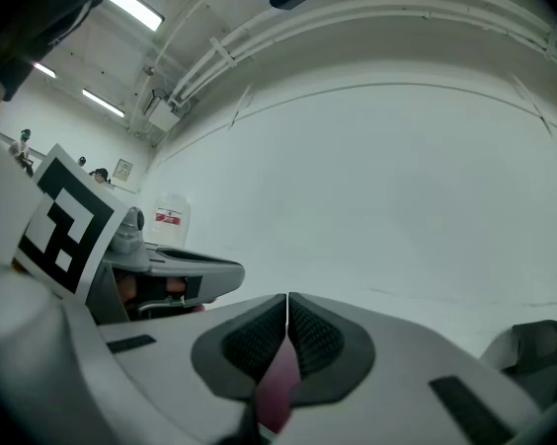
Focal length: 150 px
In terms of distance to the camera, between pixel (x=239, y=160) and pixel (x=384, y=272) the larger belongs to pixel (x=239, y=160).
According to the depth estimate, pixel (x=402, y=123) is 48.3 cm from the camera.
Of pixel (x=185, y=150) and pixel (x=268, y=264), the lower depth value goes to pixel (x=268, y=264).
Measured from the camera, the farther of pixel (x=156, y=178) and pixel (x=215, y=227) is pixel (x=156, y=178).
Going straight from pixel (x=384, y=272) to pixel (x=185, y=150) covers 245.6 cm.
